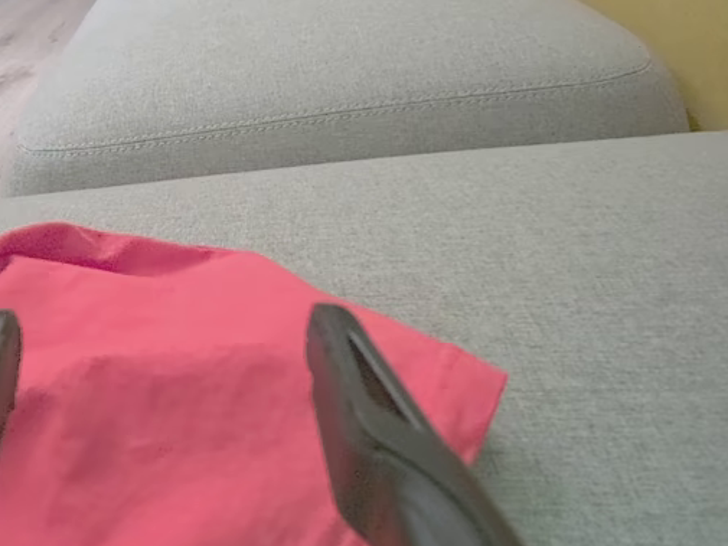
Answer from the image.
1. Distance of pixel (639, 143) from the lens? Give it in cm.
41.1 cm
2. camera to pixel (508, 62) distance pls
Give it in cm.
62.3 cm
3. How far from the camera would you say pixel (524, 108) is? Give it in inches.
24.0 in
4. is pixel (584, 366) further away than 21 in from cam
No
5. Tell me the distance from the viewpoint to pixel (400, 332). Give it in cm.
20.7 cm
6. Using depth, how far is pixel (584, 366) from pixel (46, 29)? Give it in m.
2.511 m
